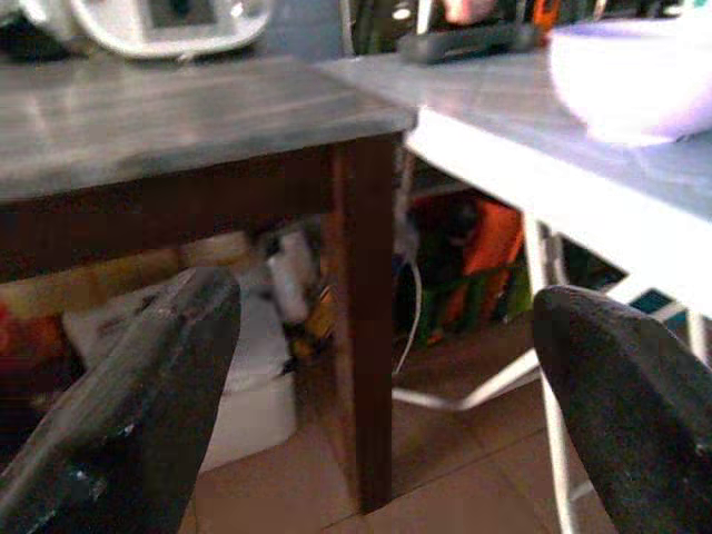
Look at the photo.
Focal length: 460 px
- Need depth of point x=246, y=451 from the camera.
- Roughly 34.7in.
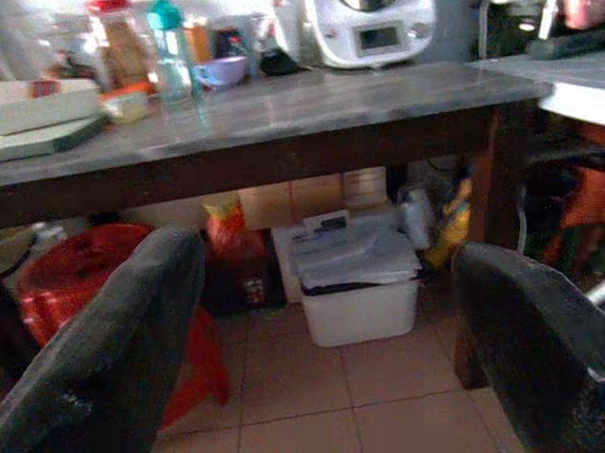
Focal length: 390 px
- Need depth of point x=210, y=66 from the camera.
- Roughly 35.9in.
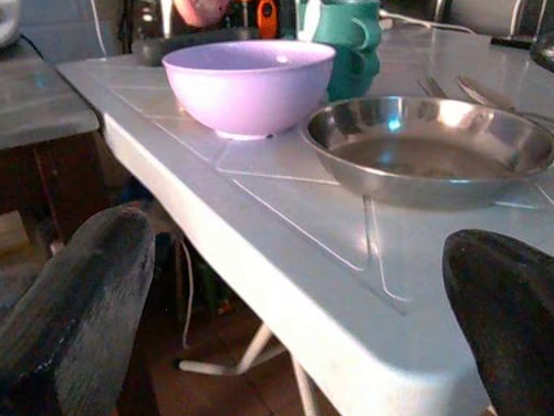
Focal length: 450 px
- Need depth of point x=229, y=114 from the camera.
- Roughly 13.6in.
